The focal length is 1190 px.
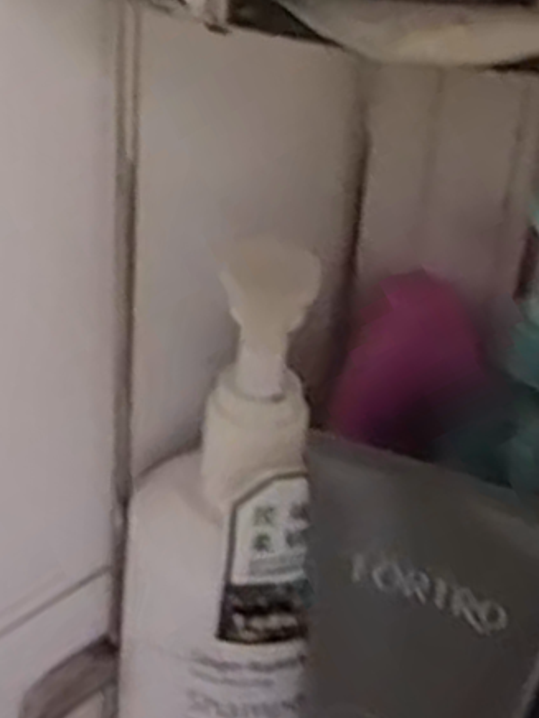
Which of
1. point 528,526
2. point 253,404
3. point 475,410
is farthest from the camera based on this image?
point 475,410

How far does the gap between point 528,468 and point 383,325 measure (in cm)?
7.1

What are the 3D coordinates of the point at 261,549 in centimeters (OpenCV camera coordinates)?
(-0.3, 5.2, 34.6)

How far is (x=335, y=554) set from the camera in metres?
0.34

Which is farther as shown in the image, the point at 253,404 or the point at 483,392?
the point at 483,392

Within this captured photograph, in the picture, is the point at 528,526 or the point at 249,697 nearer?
the point at 528,526

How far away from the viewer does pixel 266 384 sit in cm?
35.7

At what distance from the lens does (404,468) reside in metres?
0.33

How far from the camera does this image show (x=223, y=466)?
364 millimetres

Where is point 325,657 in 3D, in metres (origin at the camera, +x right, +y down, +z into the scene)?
(0.015, 0.082, 0.350)

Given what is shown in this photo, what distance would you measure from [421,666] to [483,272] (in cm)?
19.6

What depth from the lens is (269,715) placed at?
1.259 feet

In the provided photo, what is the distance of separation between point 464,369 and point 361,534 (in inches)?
4.86

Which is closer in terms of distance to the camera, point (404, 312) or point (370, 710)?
point (370, 710)

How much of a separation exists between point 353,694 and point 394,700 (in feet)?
0.04

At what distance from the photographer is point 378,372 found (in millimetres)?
442

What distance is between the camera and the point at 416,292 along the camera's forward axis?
44.9cm

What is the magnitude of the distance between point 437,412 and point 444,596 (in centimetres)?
11.6

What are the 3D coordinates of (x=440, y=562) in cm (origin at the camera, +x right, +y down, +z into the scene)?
(4.4, 5.2, 32.8)

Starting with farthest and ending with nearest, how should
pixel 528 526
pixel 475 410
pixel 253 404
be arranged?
pixel 475 410 > pixel 253 404 > pixel 528 526

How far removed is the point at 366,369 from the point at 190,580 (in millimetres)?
117

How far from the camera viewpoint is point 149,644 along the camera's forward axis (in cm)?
38.8

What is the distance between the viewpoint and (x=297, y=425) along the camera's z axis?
35.8 centimetres
